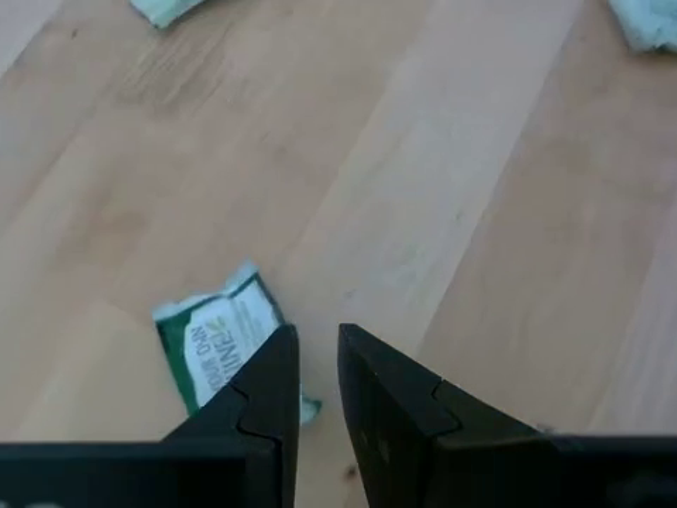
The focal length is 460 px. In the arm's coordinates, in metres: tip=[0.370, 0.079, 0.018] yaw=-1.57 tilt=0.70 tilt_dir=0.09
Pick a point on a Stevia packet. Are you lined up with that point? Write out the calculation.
Stevia packet: at (216, 339)
Going straight down, the gripper lands at: (313, 353)
Gap right in the image ≈ -0.029 m
Gap up in the image ≈ 0.005 m
Image right, in the arm's axes = (cos(yaw), sin(yaw)) = (cos(-1.57), sin(-1.57)) = (0.001, -1.000)
Image up, in the arm's axes = (-sin(yaw), cos(yaw)) = (1.000, 0.001)
Move = gap right * image right + gap up * image up = -0.029 * (0.001, -1.000) + 0.005 * (1.000, 0.001) = (0.005, 0.029) m
Goal = tip + move = (0.370, 0.079) + (0.005, 0.029) = (0.375, 0.108) m
Length of the move = sqrt(0.005^2 + 0.029^2) = 0.029 m
Lined up (within 0.02 m)? 0.029 >= 0.02, so no
